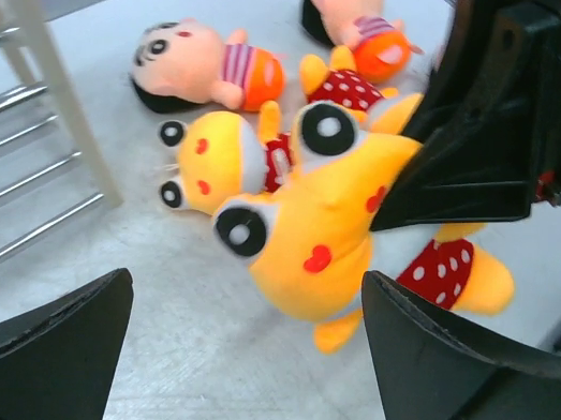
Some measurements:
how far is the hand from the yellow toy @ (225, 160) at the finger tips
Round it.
27 centimetres
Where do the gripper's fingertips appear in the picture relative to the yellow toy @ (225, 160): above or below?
below
